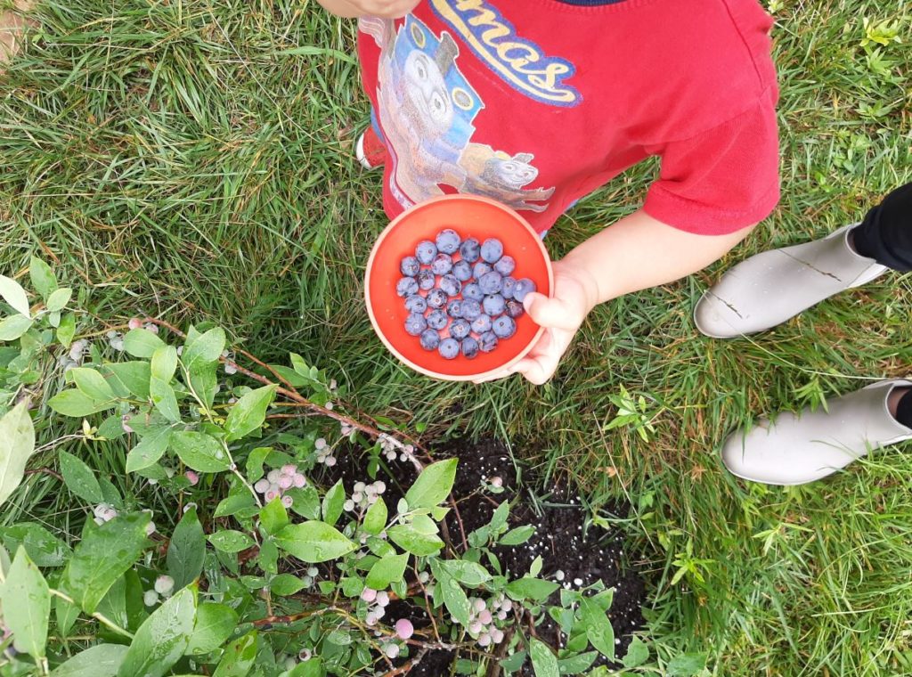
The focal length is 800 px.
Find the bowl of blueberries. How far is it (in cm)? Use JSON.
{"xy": [456, 287], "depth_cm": 53.6}
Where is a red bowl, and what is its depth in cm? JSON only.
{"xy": [466, 226], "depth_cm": 54.4}
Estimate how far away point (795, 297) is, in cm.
73.5
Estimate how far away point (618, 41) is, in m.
0.419
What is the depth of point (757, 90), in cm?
42.8
